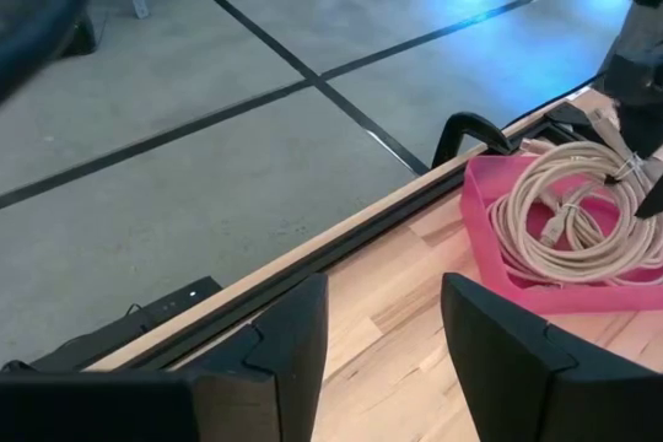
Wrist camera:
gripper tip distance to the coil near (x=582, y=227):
42.7 centimeters.
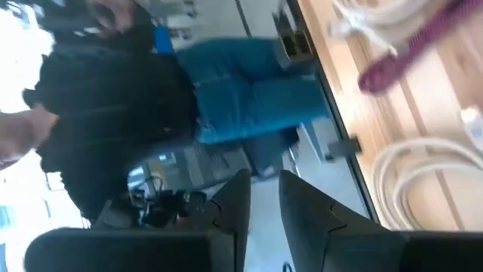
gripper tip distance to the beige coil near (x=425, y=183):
25.4 centimeters.
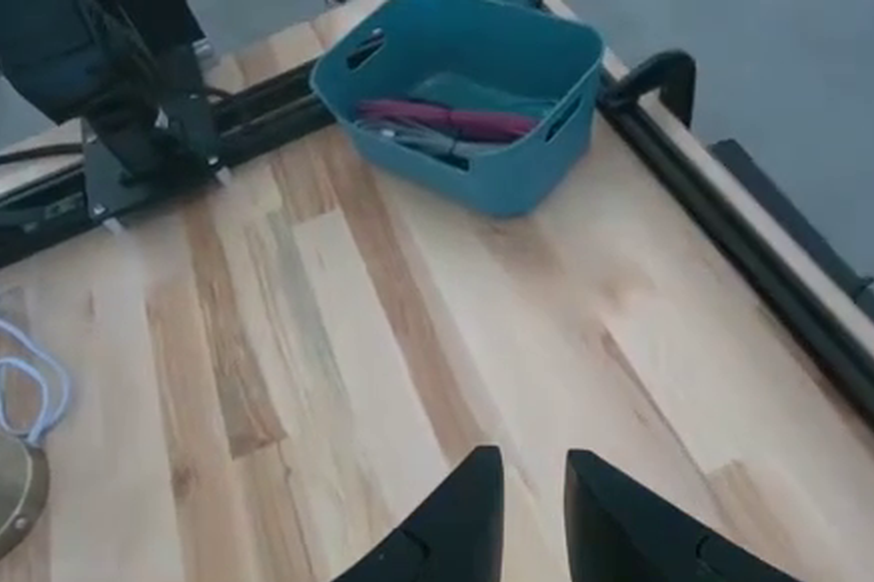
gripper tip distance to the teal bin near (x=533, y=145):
36.1 centimeters.
